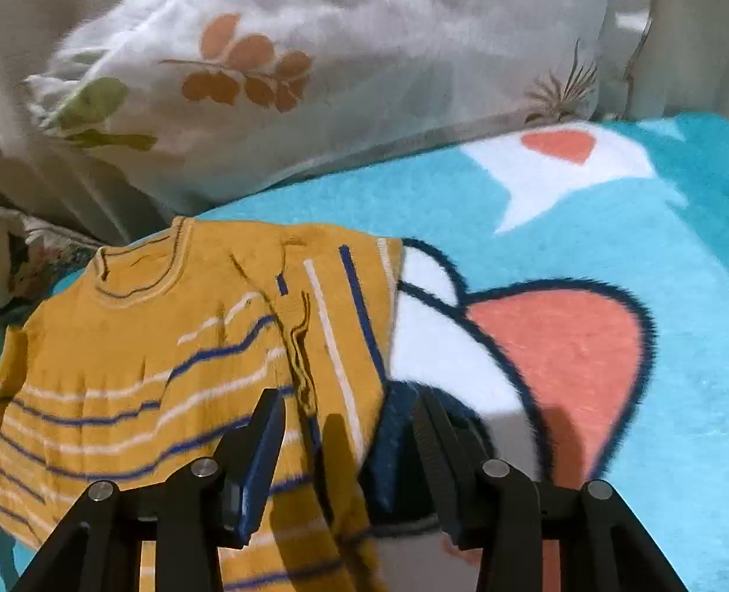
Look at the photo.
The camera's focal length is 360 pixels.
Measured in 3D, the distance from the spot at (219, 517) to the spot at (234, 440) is 2.6cm.
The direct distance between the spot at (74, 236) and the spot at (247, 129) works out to 26.5cm.
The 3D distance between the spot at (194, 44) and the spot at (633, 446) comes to 31.3cm.
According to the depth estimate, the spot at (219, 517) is 6.2cm from the camera.
